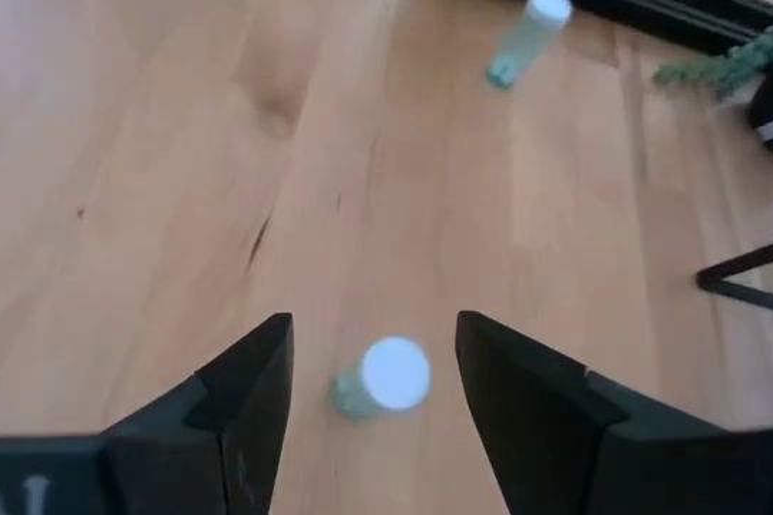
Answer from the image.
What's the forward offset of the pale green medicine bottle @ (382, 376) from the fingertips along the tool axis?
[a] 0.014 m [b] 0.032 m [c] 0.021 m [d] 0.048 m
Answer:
[d]
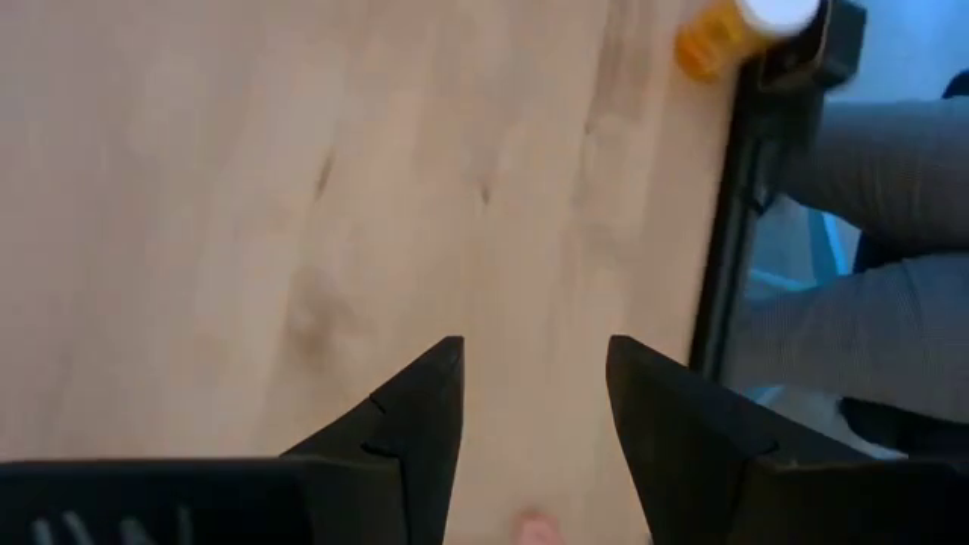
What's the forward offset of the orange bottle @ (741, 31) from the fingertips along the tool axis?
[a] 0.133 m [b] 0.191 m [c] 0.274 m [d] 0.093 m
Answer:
[b]
